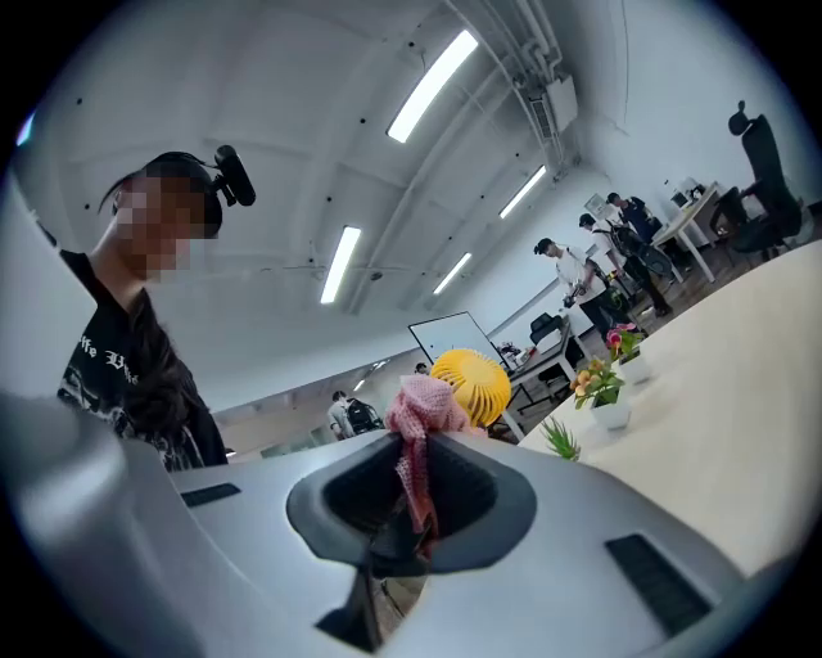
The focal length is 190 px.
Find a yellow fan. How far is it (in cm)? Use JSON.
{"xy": [480, 384], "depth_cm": 14.5}
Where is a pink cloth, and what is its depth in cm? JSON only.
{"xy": [424, 405], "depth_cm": 10.1}
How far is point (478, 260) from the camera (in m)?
4.850
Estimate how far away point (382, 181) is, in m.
2.416
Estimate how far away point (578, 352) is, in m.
1.949
